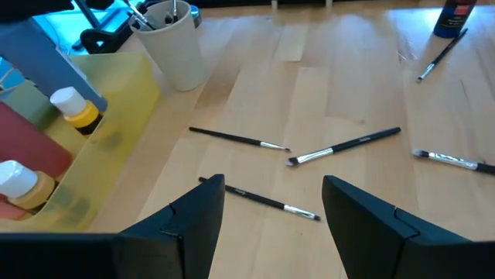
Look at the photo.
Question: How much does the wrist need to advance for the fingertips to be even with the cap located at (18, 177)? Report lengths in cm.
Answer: 9.3cm

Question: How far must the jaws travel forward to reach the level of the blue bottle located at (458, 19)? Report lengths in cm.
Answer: 29.0cm

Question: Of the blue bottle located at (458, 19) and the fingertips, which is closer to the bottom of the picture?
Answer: The fingertips

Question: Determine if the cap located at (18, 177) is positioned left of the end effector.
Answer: Yes

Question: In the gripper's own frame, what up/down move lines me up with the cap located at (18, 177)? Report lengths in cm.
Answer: 4.6cm down

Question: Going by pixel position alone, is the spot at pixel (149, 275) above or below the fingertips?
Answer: Below

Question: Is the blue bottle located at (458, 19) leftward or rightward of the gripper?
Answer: Right

